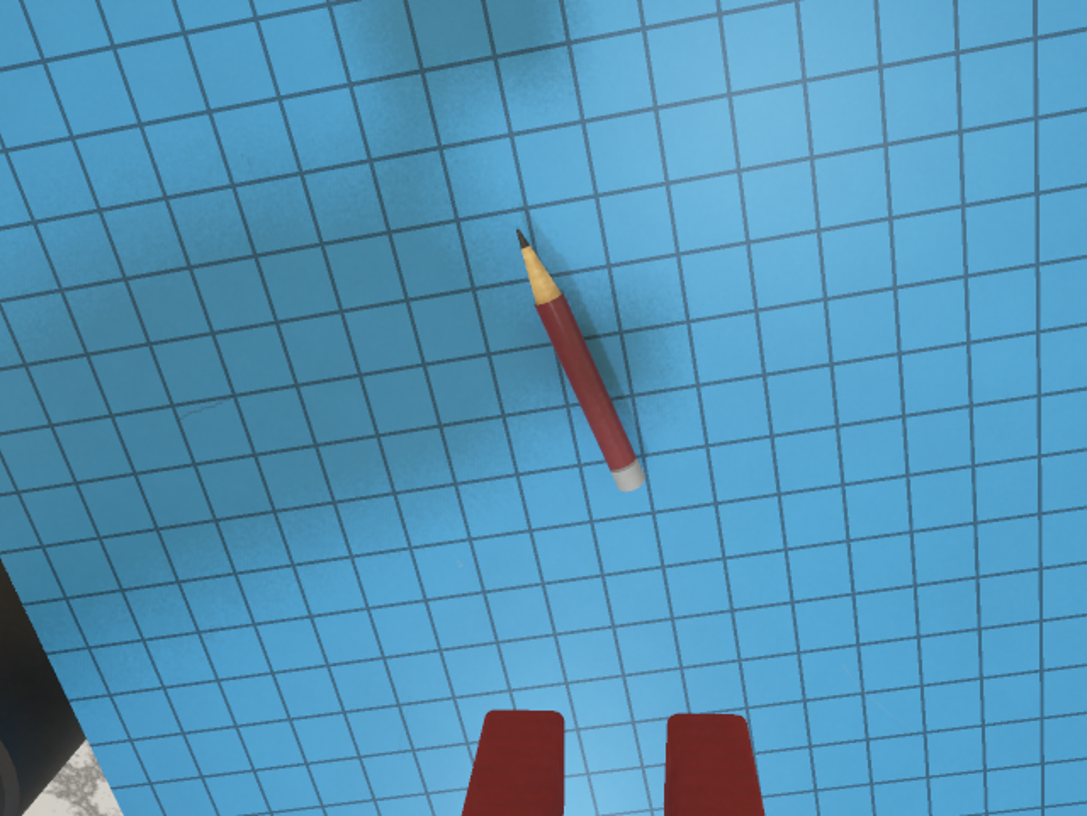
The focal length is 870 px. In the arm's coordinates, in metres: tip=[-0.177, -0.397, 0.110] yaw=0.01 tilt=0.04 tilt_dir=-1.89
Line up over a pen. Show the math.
Pen: at (583, 373)
Going straight down, the gripper lands at: (630, 341)
Error right in the image ≈ -0.014 m
Error up in the image ≈ -0.007 m
Image right, in the arm's axes = (cos(yaw), sin(yaw)) = (cos(0.01), sin(0.01)) = (1.000, 0.010)
Image up, in the arm's axes = (-sin(yaw), cos(yaw)) = (-0.010, 1.000)
Move = error right × image right + error up × image up = -0.014 × (1.000, 0.010) + (-0.007) × (-0.010, 1.000) = (-0.014, -0.007) m
Goal = tip + move = (-0.177, -0.397) + (-0.014, -0.007) = (-0.191, -0.404) m
Distance to move = √((-0.014)² + (-0.007)²) = 0.016 m
Lined up already (within 0.02 m)? 0.016 < 0.02, so yes
